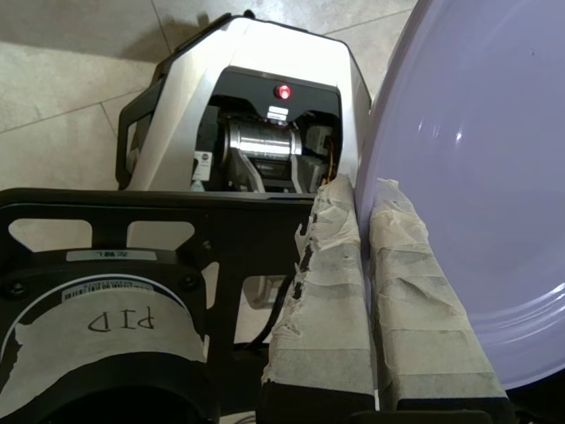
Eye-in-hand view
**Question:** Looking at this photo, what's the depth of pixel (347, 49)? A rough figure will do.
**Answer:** About 90 cm.

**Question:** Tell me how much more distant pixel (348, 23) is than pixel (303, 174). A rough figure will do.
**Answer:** 15 cm, approximately.

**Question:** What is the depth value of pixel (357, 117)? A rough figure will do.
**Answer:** About 98 cm from the camera.

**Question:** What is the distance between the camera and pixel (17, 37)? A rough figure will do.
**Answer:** It's about 92 cm away.

